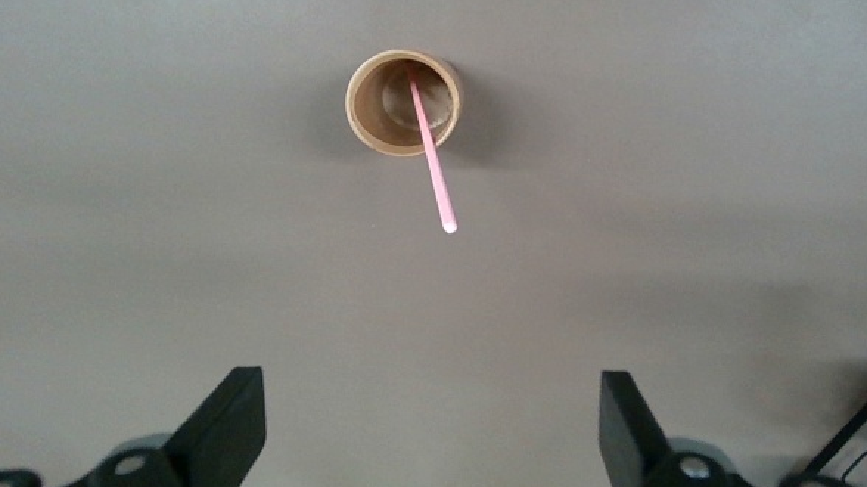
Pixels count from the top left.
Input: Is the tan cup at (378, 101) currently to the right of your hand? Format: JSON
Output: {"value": false}
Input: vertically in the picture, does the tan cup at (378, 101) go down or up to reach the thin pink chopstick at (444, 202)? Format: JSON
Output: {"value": "down"}
